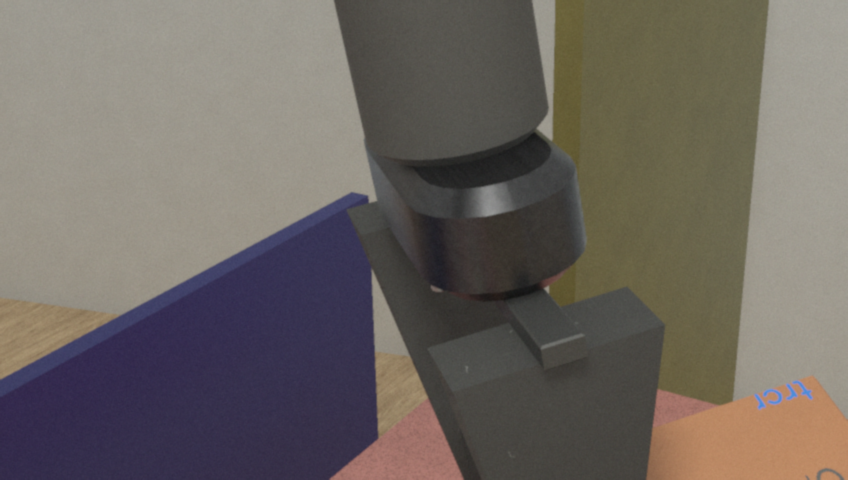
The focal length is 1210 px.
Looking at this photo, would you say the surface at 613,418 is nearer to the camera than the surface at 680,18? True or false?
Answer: true
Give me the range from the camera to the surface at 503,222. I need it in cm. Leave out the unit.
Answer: 25.4
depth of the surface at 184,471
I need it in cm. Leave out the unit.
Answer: 101.8
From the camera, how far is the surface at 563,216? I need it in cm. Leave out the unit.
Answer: 26.1
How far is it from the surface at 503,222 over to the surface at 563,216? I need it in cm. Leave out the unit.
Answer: 1.5
